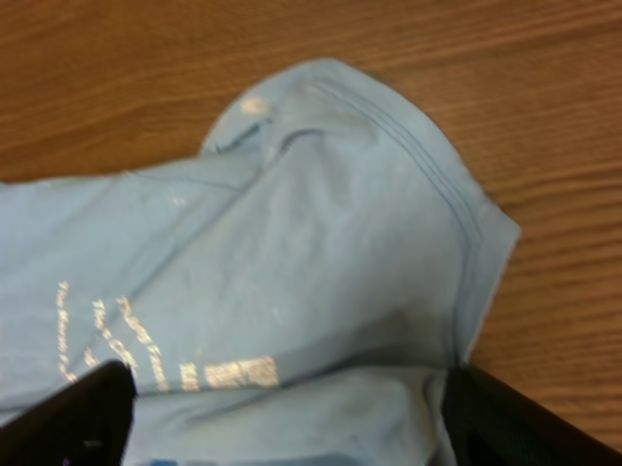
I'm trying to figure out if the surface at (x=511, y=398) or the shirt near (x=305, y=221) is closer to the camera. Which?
the surface at (x=511, y=398)

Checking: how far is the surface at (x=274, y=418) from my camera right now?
approx. 27.3 cm

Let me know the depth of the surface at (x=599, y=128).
approx. 25.1 cm

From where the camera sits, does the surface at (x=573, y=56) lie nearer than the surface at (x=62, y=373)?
yes

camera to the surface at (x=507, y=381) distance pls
approx. 25.7 cm

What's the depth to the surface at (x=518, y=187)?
approx. 25.7 cm

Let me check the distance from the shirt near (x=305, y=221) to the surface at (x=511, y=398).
approx. 20.9 cm

